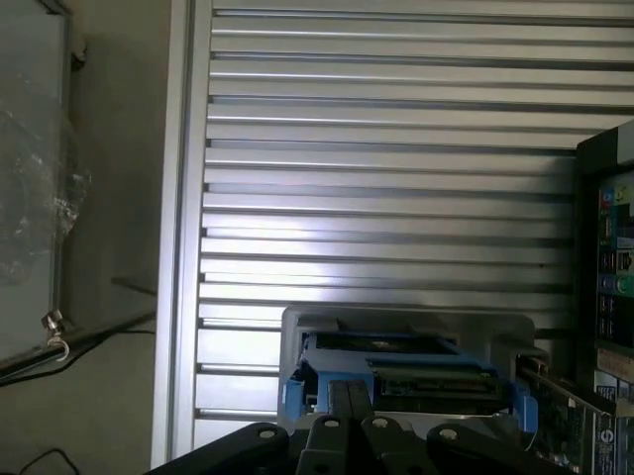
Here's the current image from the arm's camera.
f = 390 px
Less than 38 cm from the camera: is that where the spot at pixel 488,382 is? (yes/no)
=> yes
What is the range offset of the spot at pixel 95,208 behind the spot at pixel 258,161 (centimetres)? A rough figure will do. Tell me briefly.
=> Roughly 86 cm farther from the camera.
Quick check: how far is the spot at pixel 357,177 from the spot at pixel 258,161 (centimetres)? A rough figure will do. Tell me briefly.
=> About 9 cm.
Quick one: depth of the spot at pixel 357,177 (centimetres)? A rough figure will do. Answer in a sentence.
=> I'd say 34 cm.
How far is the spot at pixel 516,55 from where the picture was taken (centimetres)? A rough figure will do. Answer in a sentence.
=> The depth is 34 cm.
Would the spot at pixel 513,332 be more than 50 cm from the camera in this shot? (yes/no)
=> no
